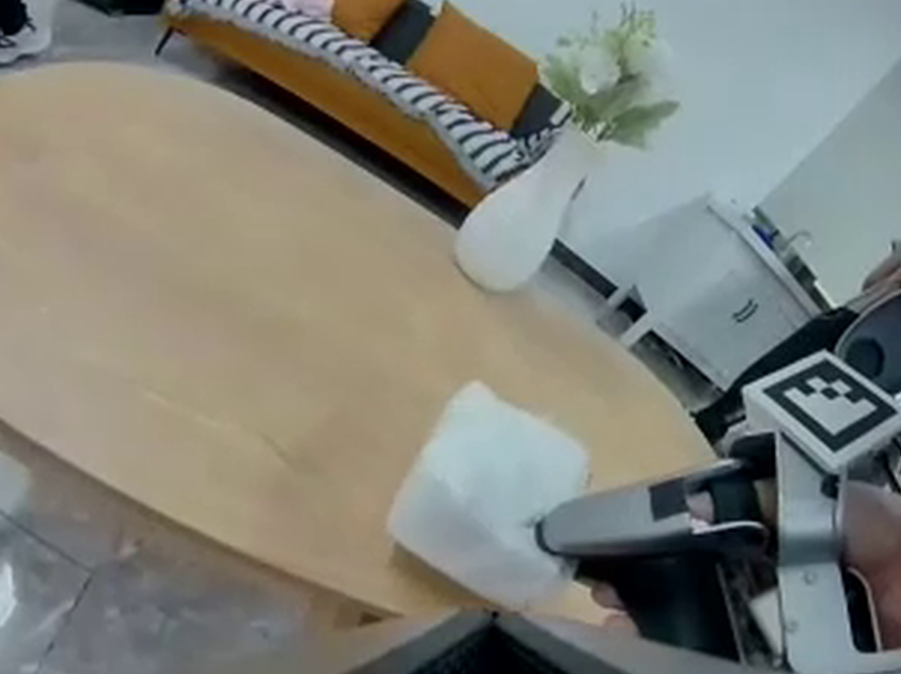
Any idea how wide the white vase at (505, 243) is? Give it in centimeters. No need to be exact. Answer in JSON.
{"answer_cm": 8}
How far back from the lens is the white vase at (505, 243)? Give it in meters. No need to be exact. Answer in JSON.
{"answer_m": 0.48}
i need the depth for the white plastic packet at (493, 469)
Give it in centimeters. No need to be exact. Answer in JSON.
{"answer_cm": 23}
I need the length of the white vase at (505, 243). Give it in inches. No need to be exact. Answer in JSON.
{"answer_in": 8}
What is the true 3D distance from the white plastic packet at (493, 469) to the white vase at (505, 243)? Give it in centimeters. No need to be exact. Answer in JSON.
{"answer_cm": 32}
